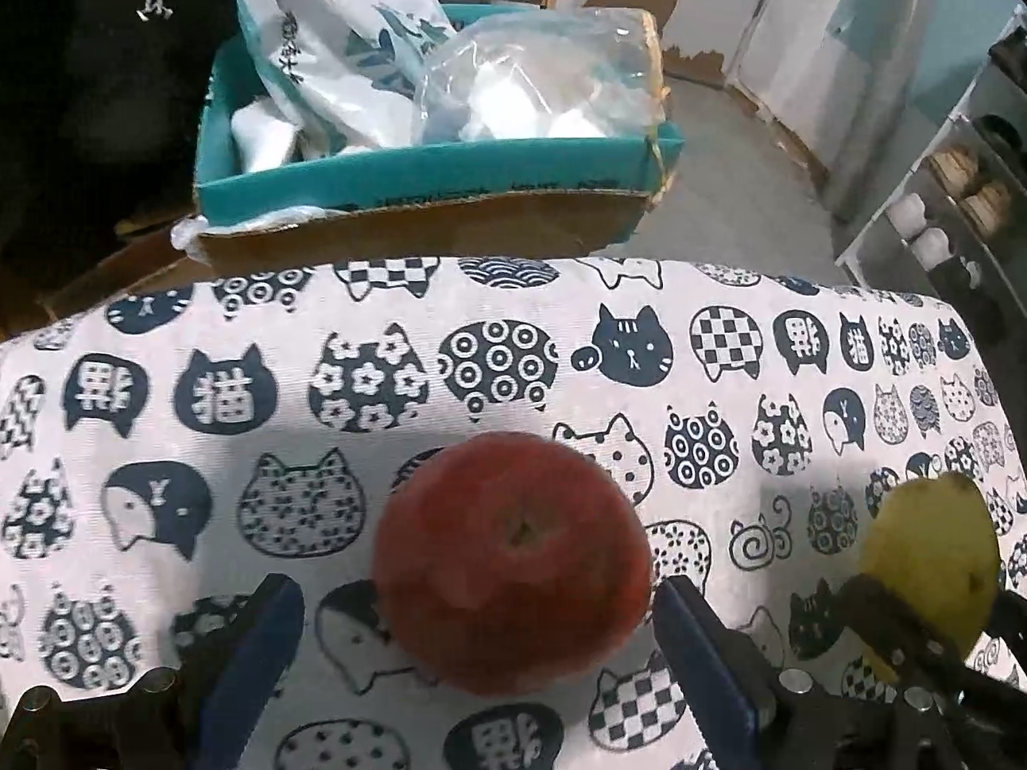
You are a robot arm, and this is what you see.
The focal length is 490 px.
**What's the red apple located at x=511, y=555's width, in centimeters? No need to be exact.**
7

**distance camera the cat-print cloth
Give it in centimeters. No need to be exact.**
12

